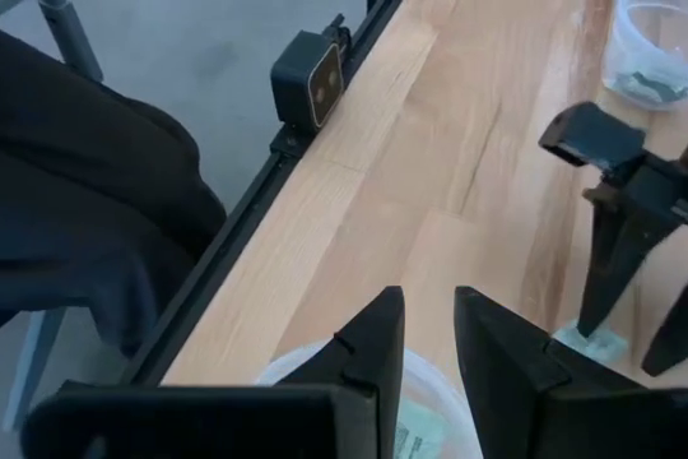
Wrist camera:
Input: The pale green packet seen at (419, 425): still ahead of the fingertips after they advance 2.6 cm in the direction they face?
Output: Yes.
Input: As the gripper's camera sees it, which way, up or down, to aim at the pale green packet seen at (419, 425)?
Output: Down.
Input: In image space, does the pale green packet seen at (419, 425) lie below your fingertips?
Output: Yes.
